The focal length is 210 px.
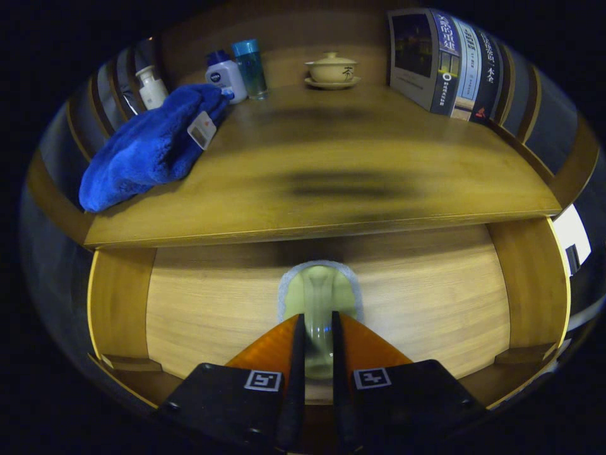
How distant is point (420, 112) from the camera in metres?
0.19

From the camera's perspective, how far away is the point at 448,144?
146mm

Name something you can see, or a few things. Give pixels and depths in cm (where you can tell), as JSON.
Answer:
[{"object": "countertop", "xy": [351, 151], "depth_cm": 14.7}, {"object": "blue cap", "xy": [218, 57]}, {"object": "drawer", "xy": [120, 297]}, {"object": "saucer", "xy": [332, 85], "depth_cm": 24.5}, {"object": "teal bottle", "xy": [250, 68]}, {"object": "blue fluffy cloth", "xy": [153, 148]}]

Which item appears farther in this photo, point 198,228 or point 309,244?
point 309,244

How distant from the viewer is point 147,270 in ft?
0.81

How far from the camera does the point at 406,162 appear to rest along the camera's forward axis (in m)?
0.13

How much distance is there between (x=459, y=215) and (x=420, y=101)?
0.746ft

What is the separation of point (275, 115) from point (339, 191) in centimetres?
16.5

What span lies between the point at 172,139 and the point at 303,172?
11.4 centimetres

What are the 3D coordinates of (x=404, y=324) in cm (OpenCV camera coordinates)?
(10.3, 11.5, 17.3)

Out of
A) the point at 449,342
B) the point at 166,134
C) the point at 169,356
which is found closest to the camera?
the point at 166,134

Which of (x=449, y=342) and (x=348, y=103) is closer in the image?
(x=449, y=342)

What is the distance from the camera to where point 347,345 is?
3.47 inches

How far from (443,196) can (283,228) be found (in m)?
0.11

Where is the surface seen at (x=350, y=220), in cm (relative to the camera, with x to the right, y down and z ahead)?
(2.6, -0.4, 11.1)

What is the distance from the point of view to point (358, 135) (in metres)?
0.16

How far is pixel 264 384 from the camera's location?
0.05m

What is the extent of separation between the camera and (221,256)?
0.25 meters
